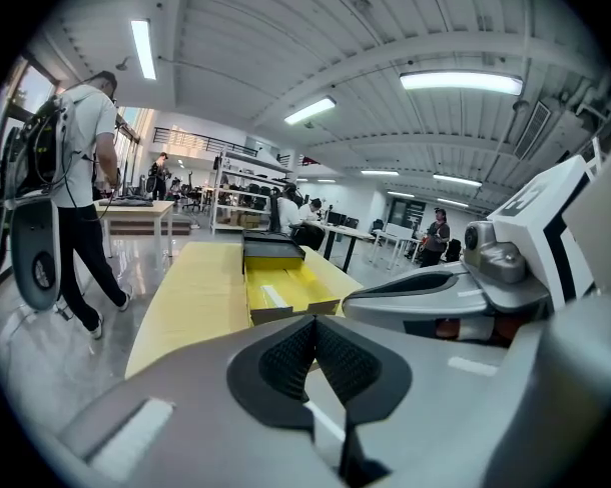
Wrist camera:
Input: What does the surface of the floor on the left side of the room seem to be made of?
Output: The floor appears to be made of smooth, polished concrete or a similar glossy material.
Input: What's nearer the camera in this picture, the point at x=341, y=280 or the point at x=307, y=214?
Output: The point at x=341, y=280.
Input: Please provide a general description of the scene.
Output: The photo shows a spacious indoor workspace with a white ceiling and bright strip lights, viewed through a wide-angle lens. A gripper with dark, textured jaws occupies the foreground, with a light wooden table beyond it. Several people are standing or seated around the room near tables and shelving.
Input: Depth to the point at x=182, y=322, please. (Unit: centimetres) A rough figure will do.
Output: 25cm.
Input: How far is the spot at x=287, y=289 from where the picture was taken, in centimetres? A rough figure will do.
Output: 47cm.
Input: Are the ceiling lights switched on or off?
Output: The ceiling lights are switched on.
